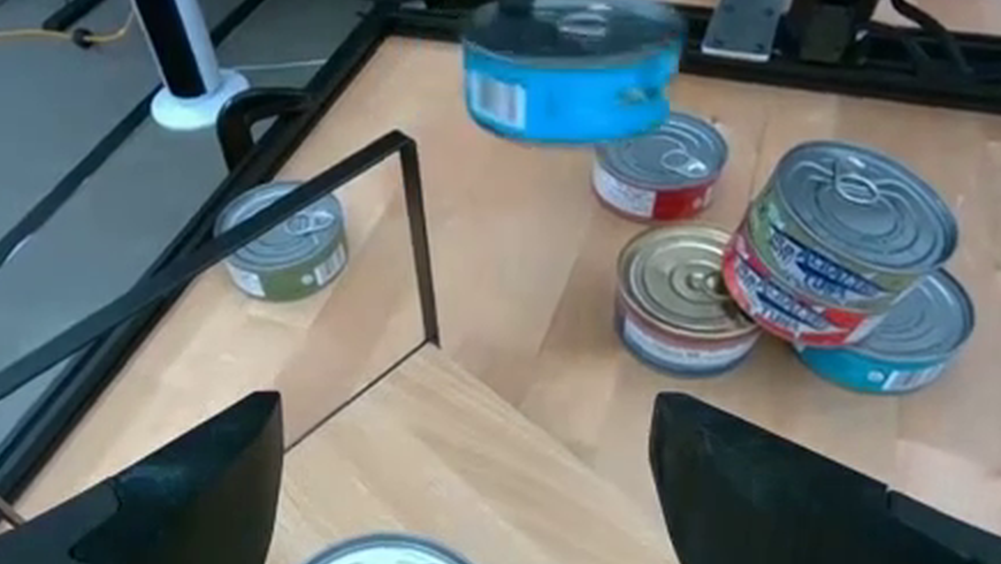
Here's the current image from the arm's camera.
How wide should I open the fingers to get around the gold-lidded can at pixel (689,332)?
~6.2 centimetres.
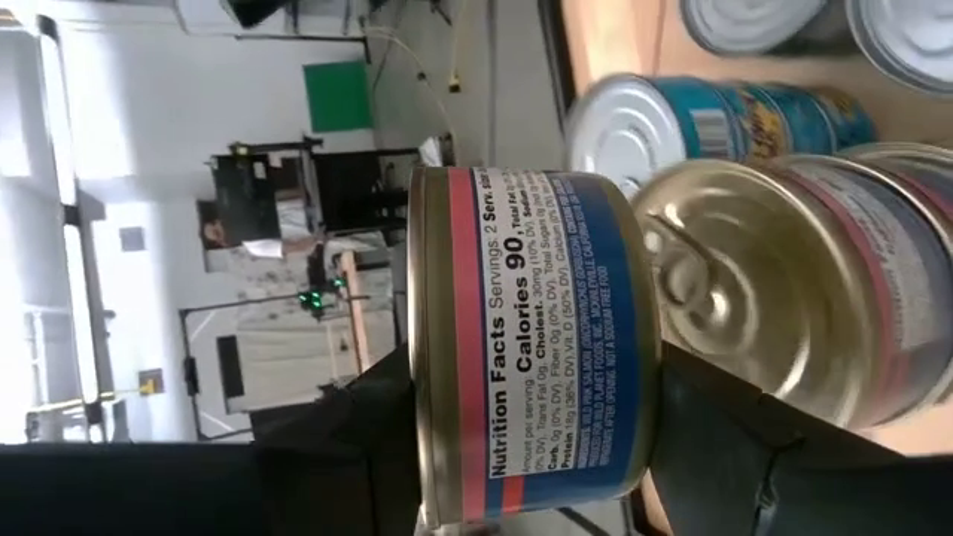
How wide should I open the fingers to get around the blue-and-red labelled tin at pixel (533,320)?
~4.2 centimetres.
